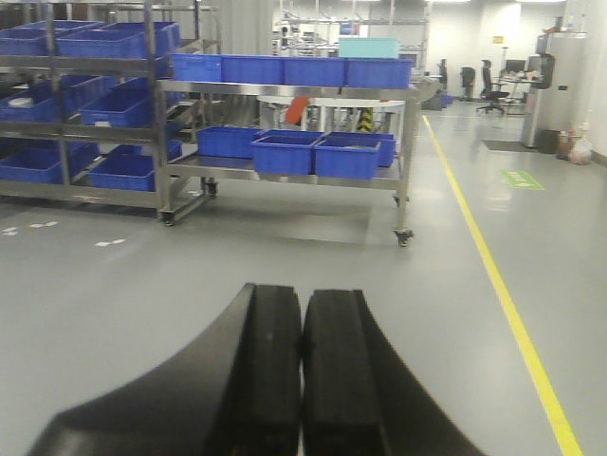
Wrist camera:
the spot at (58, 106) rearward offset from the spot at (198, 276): 0.57m
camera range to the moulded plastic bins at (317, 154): 2.51m
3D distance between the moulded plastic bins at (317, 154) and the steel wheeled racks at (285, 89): 0.38m
